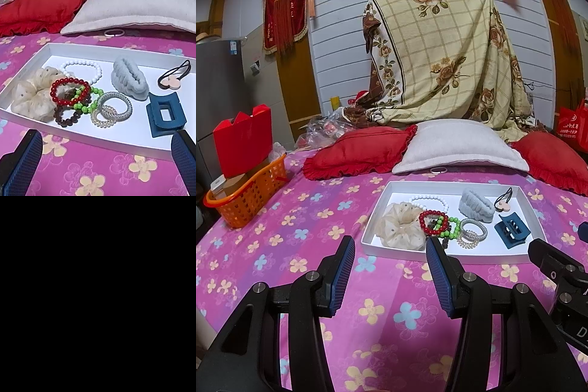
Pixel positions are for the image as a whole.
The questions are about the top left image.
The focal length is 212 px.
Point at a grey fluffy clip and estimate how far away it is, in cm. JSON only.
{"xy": [131, 81], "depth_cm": 32.8}
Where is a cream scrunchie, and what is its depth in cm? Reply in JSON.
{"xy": [33, 95], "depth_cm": 34.3}
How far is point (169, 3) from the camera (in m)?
0.47
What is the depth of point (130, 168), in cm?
25.9
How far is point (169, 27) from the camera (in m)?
0.48
